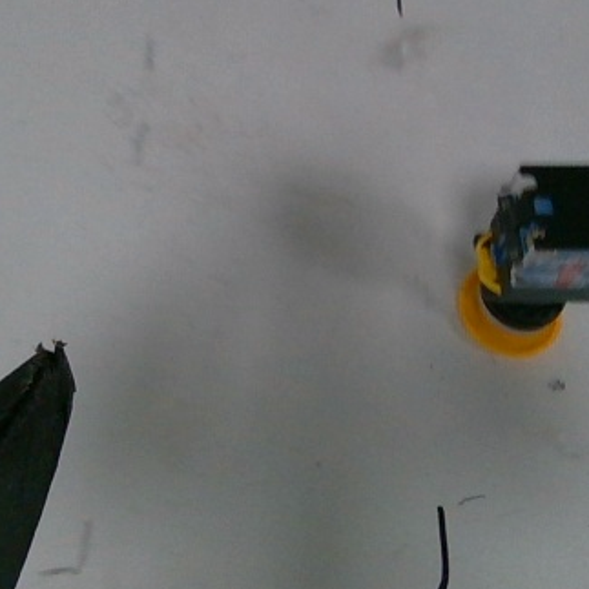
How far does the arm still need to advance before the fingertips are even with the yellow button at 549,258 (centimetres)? 10.9 centimetres.
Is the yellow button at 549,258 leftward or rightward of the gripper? Right.
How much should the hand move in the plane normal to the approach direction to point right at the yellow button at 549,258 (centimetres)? 7.1 centimetres to the right; 5.8 centimetres down.
